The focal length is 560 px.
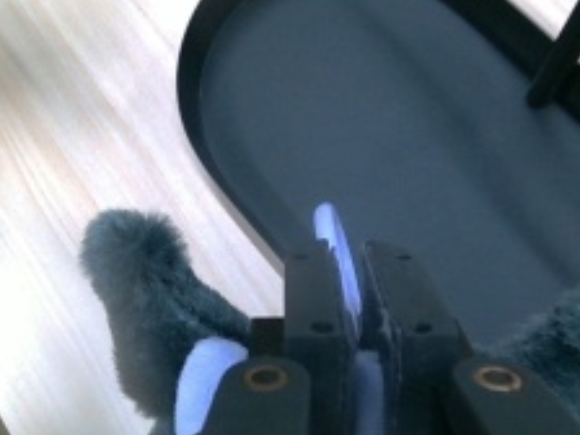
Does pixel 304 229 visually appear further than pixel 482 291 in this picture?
Yes

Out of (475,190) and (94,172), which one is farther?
(94,172)

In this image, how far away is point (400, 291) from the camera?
0.088 meters

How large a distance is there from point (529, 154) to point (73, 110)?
0.797 feet

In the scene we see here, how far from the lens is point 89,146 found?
1.033ft

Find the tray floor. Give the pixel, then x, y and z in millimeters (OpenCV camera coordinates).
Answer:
[420, 110], at (65, -53, 284)

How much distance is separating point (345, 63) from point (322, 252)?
0.209 meters

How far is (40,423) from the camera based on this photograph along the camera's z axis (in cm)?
28.9

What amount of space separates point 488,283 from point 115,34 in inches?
9.55

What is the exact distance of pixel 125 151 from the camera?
0.310 meters

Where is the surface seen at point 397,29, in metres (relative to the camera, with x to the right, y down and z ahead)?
(0.055, -0.096, 0.294)

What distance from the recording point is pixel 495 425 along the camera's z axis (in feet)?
0.195

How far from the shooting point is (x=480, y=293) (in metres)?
0.261

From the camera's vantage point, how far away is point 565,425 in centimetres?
5.9

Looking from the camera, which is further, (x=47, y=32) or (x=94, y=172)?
(x=47, y=32)

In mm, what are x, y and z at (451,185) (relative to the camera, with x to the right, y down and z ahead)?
(79, -15, 274)

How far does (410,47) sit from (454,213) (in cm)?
8.9

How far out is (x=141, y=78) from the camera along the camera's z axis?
31.7 cm
